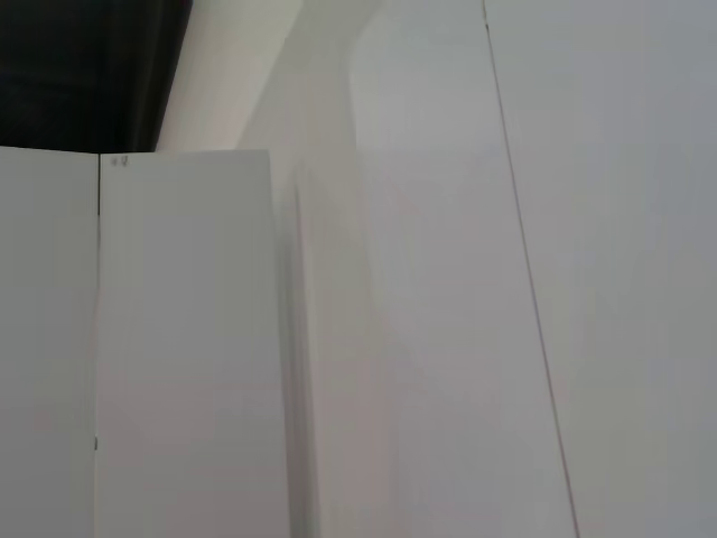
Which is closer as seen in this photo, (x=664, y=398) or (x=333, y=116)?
(x=664, y=398)

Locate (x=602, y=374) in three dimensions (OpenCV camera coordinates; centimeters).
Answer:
(19.8, 8.6, 57.3)

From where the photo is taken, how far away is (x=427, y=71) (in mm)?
832

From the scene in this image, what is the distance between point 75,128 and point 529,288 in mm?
4282

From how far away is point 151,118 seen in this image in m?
3.434

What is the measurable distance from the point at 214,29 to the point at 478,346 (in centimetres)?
167.2

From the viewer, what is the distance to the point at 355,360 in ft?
3.492

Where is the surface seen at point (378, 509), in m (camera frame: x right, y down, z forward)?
(0.017, 0.338, 0.972)

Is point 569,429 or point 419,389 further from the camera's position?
point 419,389

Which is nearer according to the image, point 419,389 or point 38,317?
point 419,389

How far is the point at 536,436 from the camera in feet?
2.135

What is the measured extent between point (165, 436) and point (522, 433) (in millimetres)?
883

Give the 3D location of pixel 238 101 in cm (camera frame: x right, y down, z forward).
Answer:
(-33.4, -44.7, 177.7)

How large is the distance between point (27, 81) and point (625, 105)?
4.340m

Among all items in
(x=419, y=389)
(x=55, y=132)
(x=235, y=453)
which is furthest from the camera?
(x=55, y=132)

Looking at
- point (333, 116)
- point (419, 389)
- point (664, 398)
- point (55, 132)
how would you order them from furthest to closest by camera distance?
point (55, 132) → point (333, 116) → point (419, 389) → point (664, 398)

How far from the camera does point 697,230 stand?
49.1 centimetres

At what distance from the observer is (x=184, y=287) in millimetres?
1420

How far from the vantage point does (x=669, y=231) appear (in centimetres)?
51.2

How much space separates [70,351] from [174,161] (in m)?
0.451

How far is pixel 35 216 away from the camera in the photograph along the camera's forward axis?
4.681 ft

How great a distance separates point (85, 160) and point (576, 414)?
1240mm

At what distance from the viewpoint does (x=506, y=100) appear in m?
0.690
